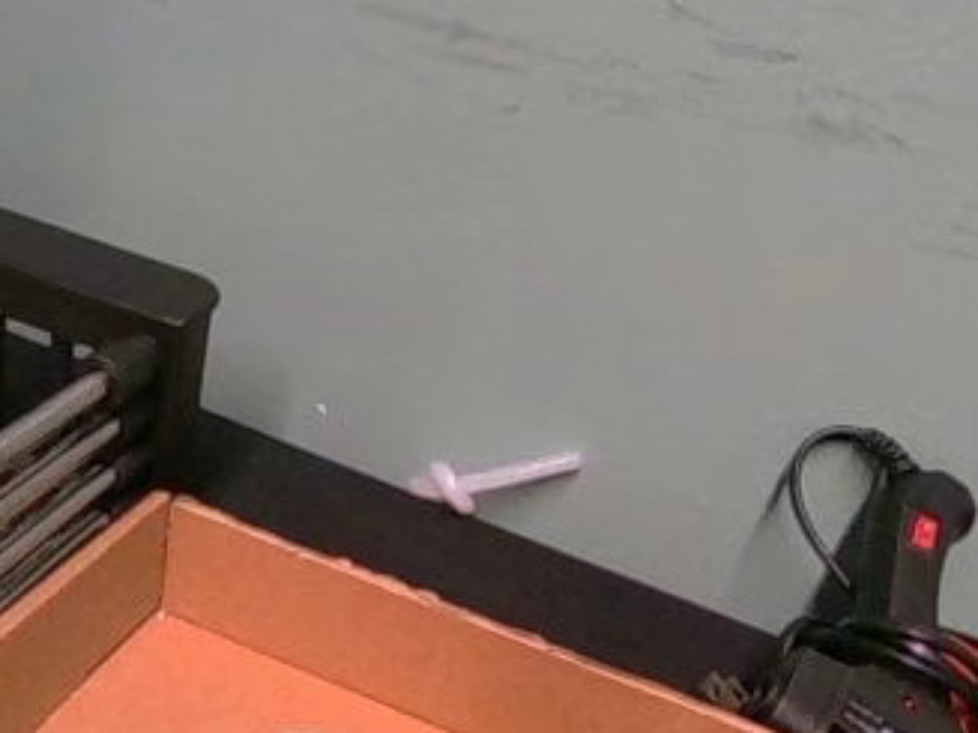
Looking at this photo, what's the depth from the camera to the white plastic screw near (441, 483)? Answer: 42.3 cm
